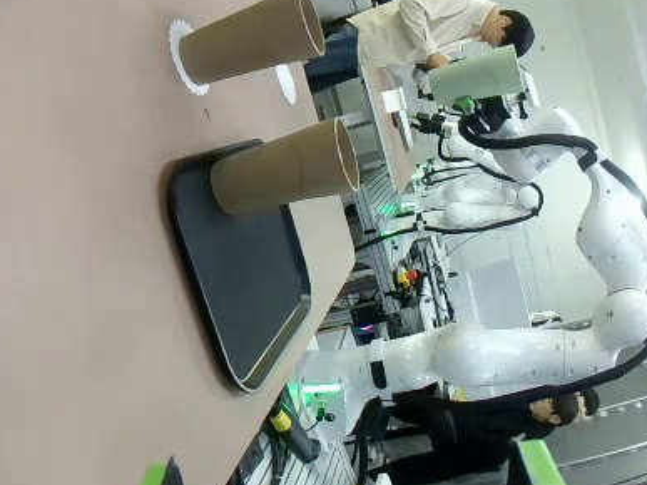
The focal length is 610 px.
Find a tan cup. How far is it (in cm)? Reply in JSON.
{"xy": [276, 32], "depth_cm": 63.3}
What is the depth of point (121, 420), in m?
0.43
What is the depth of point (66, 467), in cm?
35.4
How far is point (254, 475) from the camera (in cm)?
91.7
